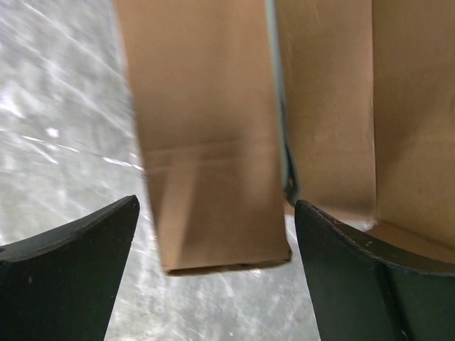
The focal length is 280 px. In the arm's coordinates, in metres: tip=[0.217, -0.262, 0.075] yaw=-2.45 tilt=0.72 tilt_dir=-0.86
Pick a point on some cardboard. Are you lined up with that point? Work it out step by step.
Cardboard: at (200, 56)
Spot straight below the gripper: (215, 205)
Offset right in the image: about -0.007 m
Offset up in the image: about 0.073 m
Image right, in the arm's axes = (cos(yaw), sin(yaw)) = (cos(-2.45), sin(-2.45)) = (-0.770, -0.638)
Image up, in the arm's axes = (-sin(yaw), cos(yaw)) = (0.638, -0.770)
Move = offset right * image right + offset up * image up = -0.007 * (-0.770, -0.638) + 0.073 * (0.638, -0.770) = (0.052, -0.052) m
Target = tip + move = (0.217, -0.262) + (0.052, -0.052) = (0.269, -0.314) m
Length of the move = sqrt(0.052^2 + (-0.052)^2) = 0.074 m
Lined up (within 0.02 m)? 0.074 >= 0.02, so no
